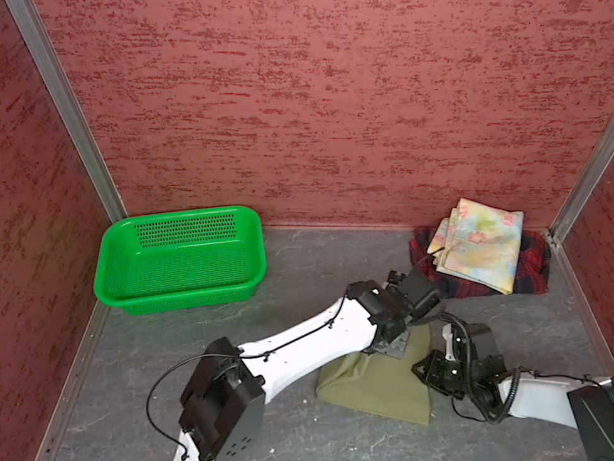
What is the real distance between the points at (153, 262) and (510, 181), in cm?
93.1
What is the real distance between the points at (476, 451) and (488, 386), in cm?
22.3
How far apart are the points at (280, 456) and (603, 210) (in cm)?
93.9
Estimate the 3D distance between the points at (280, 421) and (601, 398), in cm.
58.3
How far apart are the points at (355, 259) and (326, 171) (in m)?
0.233
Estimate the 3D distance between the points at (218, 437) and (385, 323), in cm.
25.3
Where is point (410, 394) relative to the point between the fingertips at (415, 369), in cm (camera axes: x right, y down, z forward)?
-2.4, 3.5, -6.9
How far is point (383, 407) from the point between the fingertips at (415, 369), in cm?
12.1
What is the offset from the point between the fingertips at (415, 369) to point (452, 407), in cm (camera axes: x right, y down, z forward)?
4.3, 4.4, -12.5
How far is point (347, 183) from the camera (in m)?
1.153
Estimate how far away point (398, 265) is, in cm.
117.1
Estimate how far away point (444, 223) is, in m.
1.179
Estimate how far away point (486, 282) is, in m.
1.042
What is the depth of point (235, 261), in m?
1.162
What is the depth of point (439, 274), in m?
1.067
